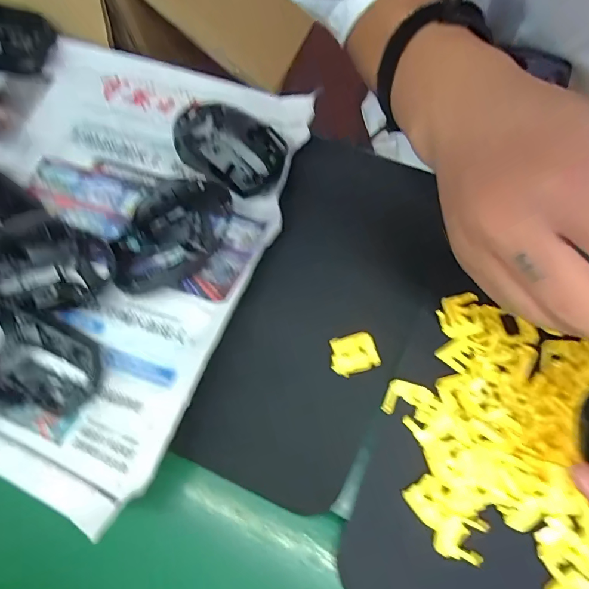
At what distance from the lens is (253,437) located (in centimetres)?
31.1

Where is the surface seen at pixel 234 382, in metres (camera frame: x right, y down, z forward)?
(-0.046, 0.069, 0.315)

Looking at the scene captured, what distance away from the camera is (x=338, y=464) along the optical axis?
0.31 m

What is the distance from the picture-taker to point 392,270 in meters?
0.35

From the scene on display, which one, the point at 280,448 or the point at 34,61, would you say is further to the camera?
the point at 34,61

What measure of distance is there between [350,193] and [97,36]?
1.222 ft

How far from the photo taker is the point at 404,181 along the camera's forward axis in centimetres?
37.7

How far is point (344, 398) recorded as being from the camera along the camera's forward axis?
1.061 ft

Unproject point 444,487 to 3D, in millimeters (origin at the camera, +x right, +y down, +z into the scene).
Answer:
(103, 132, 273)

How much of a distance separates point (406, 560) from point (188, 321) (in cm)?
23.7

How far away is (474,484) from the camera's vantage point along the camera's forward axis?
270 mm

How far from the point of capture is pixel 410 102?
0.24 meters

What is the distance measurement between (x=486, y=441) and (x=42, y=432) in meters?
0.33

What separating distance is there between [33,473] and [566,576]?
0.37 m

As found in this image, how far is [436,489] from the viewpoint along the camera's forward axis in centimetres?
27.4

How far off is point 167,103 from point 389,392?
1.106 feet

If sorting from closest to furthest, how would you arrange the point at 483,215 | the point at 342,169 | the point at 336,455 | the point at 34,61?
the point at 483,215
the point at 336,455
the point at 342,169
the point at 34,61

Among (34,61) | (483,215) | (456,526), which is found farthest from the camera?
(34,61)

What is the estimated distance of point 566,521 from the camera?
0.27 meters

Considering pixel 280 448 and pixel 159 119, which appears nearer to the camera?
pixel 280 448

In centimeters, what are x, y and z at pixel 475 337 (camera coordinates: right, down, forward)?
(13.8, 3.4, 31.2)

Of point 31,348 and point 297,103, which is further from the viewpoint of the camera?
point 297,103

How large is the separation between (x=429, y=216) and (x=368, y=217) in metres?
0.06
